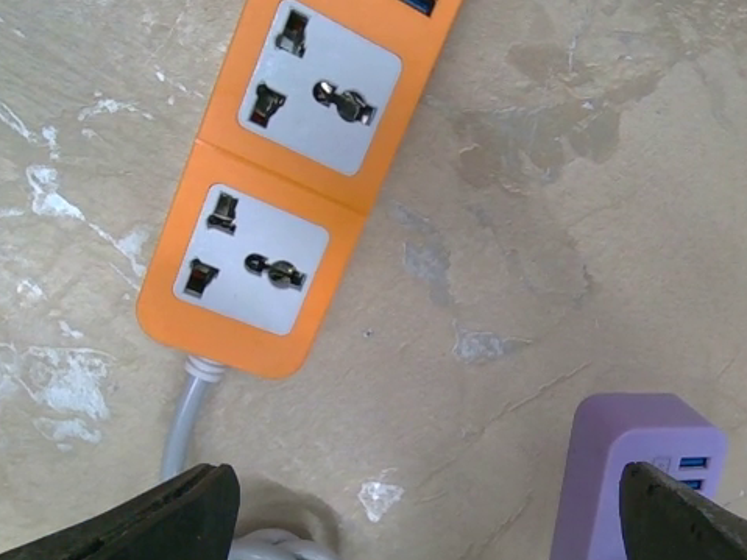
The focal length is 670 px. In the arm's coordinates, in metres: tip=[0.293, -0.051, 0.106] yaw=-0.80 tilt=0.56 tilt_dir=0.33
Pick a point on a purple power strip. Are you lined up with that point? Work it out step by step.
Purple power strip: at (632, 428)
Where the gripper would land: (367, 352)
Gap right in the picture ≈ 0.089 m
Gap up in the picture ≈ -0.026 m
Picture right, in the arm's axes = (cos(yaw), sin(yaw)) = (cos(-0.80), sin(-0.80)) = (0.697, -0.717)
Picture up, in the arm's axes = (-sin(yaw), cos(yaw)) = (0.717, 0.697)
Move = gap right × picture right + gap up × picture up = 0.089 × (0.697, -0.717) + (-0.026) × (0.717, 0.697) = (0.043, -0.082) m
Target = tip + move = (0.293, -0.051) + (0.043, -0.082) = (0.336, -0.133) m
Distance to move = √(0.043² + (-0.082)²) = 0.093 m
Lined up (within 0.02 m)? 0.093 ≥ 0.02, so no
